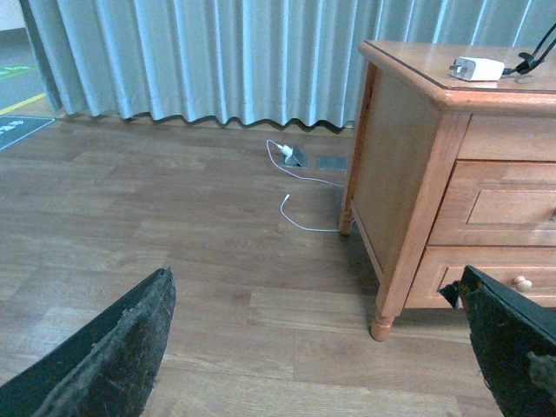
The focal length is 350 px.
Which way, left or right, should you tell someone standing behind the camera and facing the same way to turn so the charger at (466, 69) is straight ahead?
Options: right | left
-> right
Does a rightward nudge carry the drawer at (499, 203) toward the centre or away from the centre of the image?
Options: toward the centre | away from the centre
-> away from the centre
